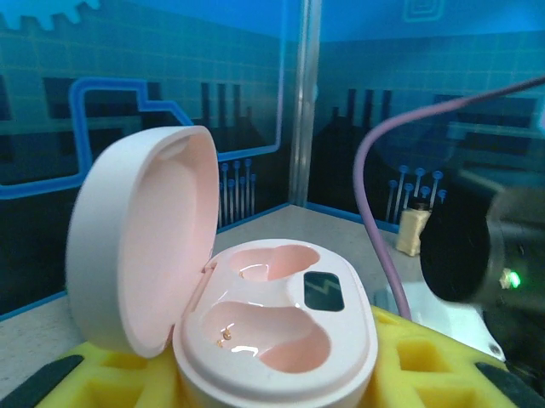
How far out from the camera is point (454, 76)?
655 mm

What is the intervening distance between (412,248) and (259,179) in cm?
38.3

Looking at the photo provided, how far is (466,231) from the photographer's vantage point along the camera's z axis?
16.3 cm

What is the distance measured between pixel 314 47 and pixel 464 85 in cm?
35.3

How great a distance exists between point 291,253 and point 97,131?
1.616 ft

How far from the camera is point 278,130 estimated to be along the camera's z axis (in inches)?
32.68

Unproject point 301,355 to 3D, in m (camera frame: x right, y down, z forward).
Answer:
(0.005, 0.029, 0.062)

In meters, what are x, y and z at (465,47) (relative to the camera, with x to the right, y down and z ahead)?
(0.372, -0.302, 0.633)

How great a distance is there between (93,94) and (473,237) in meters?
0.51

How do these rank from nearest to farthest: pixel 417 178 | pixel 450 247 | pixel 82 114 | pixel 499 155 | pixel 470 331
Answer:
pixel 450 247
pixel 470 331
pixel 82 114
pixel 499 155
pixel 417 178

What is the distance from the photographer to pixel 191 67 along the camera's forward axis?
593 millimetres

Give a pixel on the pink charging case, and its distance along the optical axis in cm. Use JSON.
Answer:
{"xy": [272, 326], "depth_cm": 6.7}

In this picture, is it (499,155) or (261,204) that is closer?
(499,155)

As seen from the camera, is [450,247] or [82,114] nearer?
[450,247]

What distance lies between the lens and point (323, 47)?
31.78 inches

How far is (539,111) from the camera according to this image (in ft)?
1.93

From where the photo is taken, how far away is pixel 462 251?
16.4 centimetres

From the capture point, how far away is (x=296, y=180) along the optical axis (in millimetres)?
914
